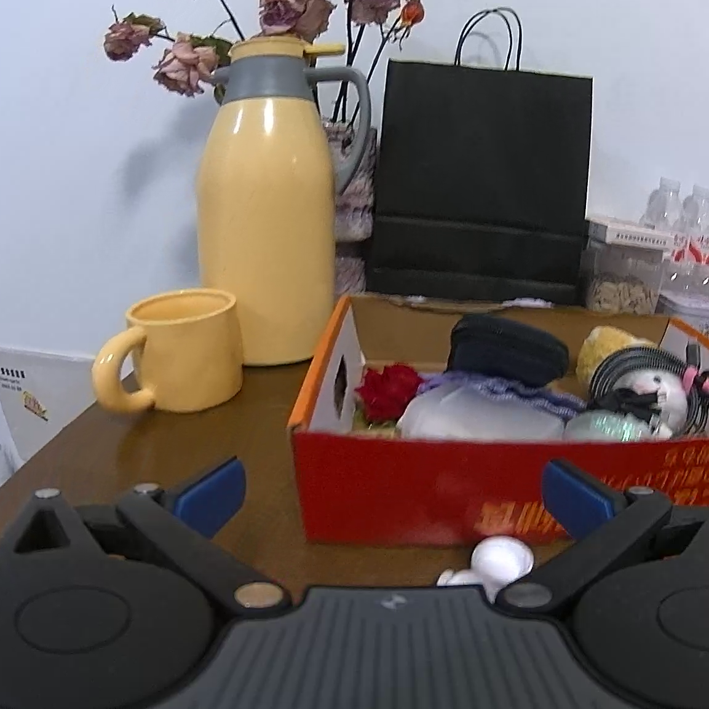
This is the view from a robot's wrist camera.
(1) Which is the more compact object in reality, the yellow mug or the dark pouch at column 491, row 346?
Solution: The dark pouch
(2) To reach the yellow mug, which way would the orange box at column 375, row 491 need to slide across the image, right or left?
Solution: Left
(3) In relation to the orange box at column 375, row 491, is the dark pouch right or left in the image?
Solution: Right
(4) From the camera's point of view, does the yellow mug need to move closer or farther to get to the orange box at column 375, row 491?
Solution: Closer
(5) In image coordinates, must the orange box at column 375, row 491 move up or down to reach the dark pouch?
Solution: Up
